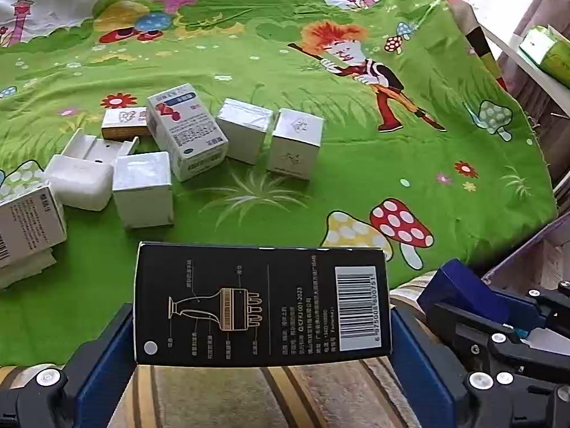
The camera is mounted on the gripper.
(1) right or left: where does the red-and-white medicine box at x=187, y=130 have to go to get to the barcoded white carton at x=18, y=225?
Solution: left
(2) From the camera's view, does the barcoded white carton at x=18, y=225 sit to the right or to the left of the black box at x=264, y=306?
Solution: left
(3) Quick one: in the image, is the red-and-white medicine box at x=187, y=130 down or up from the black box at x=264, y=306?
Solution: up
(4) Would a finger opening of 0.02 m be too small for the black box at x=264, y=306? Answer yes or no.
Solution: yes
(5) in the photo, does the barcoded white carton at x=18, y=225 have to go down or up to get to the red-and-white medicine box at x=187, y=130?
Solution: up
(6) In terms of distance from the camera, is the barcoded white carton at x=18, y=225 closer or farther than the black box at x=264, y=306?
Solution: farther
